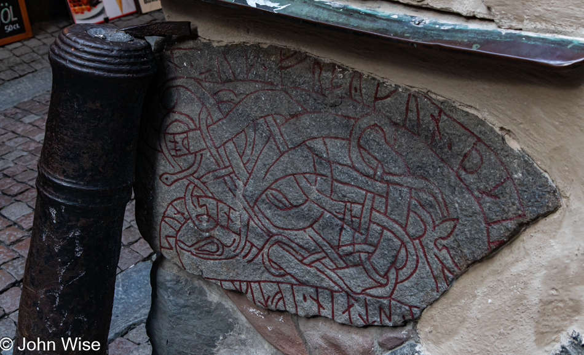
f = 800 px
Lengthwise, the gray stone surface @ <323, 185> comes in at around 1.06 m.
